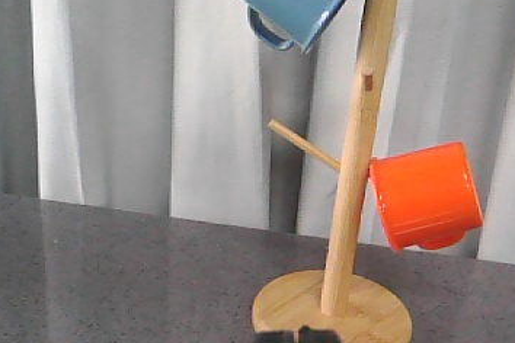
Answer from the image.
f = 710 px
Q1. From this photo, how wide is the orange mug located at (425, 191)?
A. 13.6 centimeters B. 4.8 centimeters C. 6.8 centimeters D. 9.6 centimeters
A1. C.

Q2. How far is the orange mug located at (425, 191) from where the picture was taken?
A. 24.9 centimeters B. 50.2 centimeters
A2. B.

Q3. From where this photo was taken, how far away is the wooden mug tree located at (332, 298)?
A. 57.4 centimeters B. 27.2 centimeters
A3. A.

